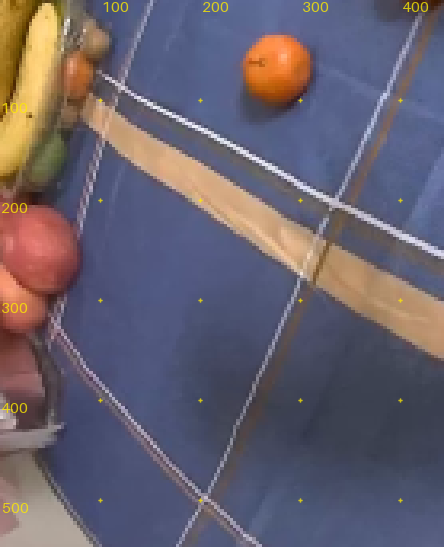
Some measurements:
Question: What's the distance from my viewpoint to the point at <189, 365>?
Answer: about 0.340 m

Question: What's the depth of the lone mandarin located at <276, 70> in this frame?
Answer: about 0.243 m

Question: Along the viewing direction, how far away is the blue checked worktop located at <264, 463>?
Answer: about 0.301 m

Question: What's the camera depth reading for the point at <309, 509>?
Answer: about 0.280 m

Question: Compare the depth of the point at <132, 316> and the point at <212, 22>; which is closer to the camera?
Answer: the point at <212, 22>

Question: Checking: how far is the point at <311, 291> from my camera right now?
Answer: about 0.267 m

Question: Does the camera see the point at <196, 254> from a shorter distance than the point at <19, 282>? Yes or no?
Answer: yes

